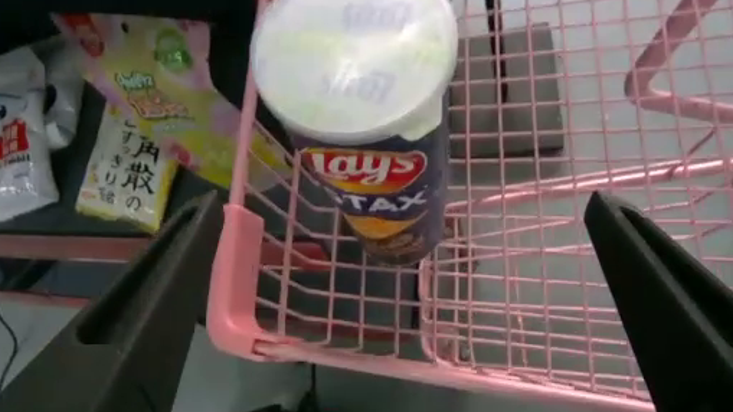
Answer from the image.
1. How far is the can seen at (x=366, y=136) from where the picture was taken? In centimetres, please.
15.1
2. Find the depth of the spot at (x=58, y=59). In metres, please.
0.637
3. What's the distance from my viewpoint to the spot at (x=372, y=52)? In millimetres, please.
153
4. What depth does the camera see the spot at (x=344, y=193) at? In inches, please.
8.5
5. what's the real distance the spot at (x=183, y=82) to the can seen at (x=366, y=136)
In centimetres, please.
27.0
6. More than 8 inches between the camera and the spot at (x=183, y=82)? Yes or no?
yes
